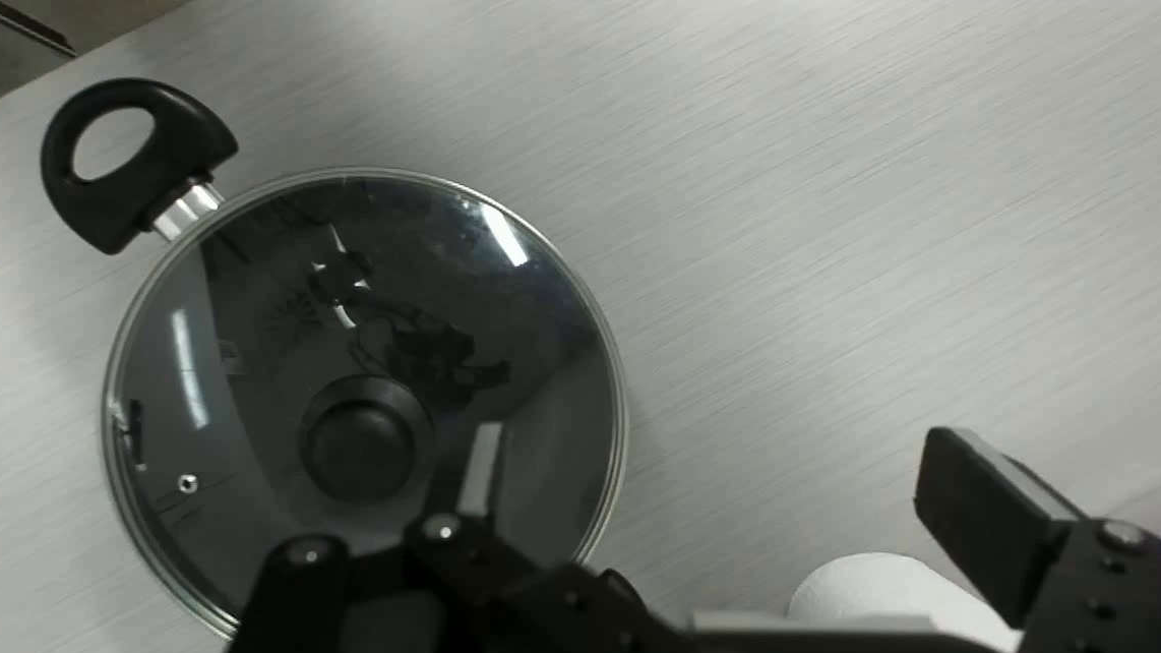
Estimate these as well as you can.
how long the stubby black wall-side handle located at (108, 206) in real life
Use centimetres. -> roughly 7.9 cm
